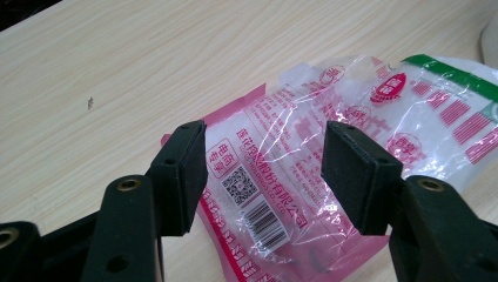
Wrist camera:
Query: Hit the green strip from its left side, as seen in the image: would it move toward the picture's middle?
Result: no
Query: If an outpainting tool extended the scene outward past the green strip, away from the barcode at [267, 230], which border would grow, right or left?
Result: right
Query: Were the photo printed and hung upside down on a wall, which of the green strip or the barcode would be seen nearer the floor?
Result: the green strip
